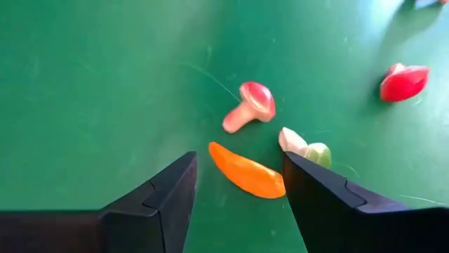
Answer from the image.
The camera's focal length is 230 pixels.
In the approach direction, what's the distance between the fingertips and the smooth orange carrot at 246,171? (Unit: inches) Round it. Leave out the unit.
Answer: 1
